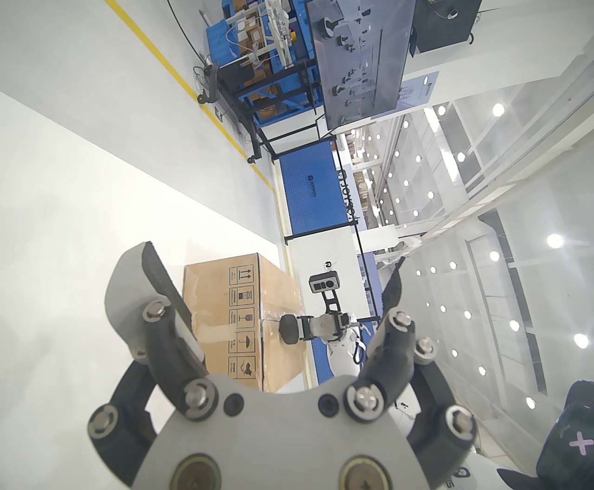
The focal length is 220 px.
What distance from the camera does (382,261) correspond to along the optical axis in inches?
238.64

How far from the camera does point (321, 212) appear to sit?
347.6cm

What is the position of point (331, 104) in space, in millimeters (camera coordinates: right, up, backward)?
(512, 1550, -2332)

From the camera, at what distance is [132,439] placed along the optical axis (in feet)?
0.199

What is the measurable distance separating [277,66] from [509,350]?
19.868 feet

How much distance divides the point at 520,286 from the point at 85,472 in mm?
5478

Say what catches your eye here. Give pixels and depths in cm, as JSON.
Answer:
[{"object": "box", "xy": [246, 319], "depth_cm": 37.0}]

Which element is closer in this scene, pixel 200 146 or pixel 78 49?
pixel 78 49

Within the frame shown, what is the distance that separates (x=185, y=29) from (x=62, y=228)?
103.94 inches

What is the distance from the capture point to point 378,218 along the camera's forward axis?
6.043 metres

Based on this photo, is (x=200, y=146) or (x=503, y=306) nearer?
(x=200, y=146)

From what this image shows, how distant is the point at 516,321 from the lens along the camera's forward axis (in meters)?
3.680

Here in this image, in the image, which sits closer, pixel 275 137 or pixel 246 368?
pixel 246 368

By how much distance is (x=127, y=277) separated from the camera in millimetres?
83

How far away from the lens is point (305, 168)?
369.2 cm

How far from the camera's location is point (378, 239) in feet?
15.986

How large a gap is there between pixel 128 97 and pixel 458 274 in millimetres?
6259

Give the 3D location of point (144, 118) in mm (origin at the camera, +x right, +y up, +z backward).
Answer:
(-806, 758, -1235)
